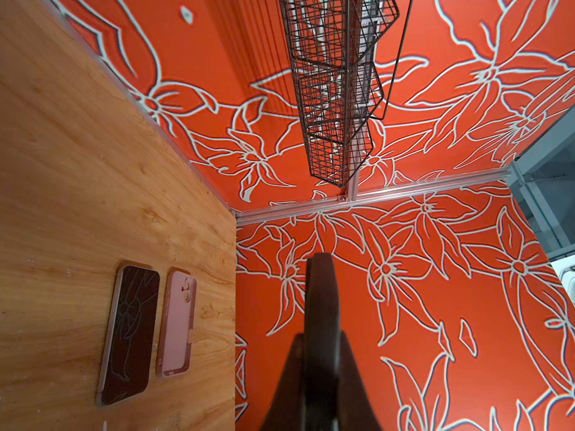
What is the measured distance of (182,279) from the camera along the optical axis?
0.468 meters

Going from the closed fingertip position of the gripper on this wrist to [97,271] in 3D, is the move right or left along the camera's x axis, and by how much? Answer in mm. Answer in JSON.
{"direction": "left", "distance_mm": 232}

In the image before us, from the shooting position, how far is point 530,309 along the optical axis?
0.607 meters

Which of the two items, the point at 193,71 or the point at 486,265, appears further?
the point at 486,265

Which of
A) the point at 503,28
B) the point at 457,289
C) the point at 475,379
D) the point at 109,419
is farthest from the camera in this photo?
the point at 457,289

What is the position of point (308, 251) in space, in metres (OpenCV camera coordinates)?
(0.076, 0.111, 0.803)

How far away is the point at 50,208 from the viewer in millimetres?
277

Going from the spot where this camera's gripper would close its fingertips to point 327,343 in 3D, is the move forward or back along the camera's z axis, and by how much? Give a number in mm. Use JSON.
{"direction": "back", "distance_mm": 25}

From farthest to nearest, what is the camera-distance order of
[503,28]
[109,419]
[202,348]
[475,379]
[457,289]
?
[457,289]
[475,379]
[202,348]
[503,28]
[109,419]

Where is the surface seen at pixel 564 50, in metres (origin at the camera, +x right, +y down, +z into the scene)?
(0.527, -0.294, 0.392)

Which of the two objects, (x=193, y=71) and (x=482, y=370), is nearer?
(x=193, y=71)

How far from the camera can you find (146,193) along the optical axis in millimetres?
420

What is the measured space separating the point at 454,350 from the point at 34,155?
87.7 centimetres

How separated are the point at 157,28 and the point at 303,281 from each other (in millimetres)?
650

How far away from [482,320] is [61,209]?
89.8cm

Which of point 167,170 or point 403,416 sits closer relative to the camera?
point 167,170

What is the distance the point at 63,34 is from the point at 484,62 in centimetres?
65.3

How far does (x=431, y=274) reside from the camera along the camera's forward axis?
697mm

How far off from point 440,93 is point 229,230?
24.49 inches

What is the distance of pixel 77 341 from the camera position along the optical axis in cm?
28.4

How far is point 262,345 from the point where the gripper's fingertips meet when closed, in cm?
70.8

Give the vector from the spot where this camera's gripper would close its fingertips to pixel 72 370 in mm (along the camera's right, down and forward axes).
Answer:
(-223, 96, 179)

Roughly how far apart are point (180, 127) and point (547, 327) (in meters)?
1.026

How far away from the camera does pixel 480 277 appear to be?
663mm

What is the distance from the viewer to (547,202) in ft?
6.643

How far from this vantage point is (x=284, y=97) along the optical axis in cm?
46.8

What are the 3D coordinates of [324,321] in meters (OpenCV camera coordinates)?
(0.011, 0.029, 0.071)
